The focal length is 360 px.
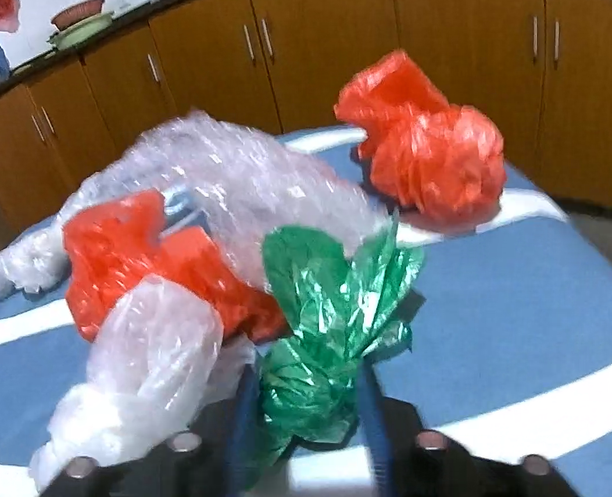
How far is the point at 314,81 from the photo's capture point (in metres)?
0.933

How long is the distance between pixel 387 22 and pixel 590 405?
3.014ft

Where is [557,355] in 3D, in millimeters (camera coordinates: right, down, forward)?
(112, 44, 125)

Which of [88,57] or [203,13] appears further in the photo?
[88,57]

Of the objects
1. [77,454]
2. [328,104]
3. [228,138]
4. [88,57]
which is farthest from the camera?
[88,57]

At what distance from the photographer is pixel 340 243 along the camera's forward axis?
0.462ft

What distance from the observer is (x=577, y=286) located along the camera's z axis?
147mm

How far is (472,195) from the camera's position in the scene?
174mm

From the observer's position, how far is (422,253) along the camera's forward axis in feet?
0.484

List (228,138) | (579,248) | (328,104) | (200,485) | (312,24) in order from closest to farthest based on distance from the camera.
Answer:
(200,485)
(228,138)
(579,248)
(312,24)
(328,104)

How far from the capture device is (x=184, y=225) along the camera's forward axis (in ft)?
0.505

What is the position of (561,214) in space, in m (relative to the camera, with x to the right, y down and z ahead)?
(0.172, -0.028, 0.197)

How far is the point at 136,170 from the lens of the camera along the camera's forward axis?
0.534 feet

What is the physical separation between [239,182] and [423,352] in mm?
102

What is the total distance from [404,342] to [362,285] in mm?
36

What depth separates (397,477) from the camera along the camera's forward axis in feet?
0.204

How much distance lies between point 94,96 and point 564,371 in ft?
5.129

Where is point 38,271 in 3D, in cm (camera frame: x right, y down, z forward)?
(-21.2, 1.1, 22.5)

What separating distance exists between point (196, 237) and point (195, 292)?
0.078 feet

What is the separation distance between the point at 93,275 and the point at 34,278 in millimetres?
136

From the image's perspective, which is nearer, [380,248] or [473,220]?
[380,248]

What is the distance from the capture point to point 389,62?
18.6cm

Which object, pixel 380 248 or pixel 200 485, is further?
pixel 380 248
